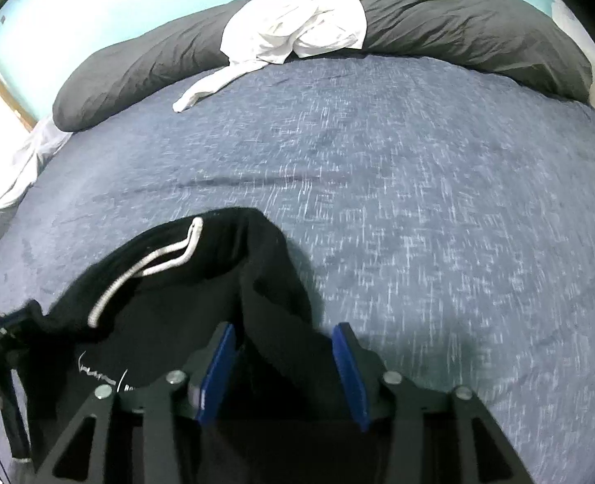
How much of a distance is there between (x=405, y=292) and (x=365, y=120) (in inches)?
8.80

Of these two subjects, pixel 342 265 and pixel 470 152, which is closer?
pixel 342 265

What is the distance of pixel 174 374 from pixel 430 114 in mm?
376

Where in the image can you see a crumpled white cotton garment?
(298, 28)

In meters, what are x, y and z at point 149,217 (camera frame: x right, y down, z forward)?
(-0.170, -0.031, 0.256)

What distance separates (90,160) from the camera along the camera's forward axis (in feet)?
1.43

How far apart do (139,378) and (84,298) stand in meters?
0.10

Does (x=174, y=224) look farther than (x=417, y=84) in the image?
No

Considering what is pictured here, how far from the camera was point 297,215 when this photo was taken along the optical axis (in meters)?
0.22

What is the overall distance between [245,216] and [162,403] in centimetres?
14.3

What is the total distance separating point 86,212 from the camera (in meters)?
0.31

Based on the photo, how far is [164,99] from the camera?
19.06 inches

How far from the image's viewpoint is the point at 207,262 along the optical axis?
182 mm

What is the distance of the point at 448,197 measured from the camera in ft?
0.67

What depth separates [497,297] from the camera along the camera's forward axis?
0.481 ft

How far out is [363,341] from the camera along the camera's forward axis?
0.15 m

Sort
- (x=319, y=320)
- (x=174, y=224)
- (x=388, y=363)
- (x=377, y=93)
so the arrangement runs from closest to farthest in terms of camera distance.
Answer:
(x=388, y=363), (x=319, y=320), (x=174, y=224), (x=377, y=93)

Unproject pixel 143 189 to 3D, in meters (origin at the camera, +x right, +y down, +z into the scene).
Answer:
(-0.207, -0.076, 0.292)

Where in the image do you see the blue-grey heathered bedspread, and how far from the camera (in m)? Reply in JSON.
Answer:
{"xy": [409, 196], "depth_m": 0.211}
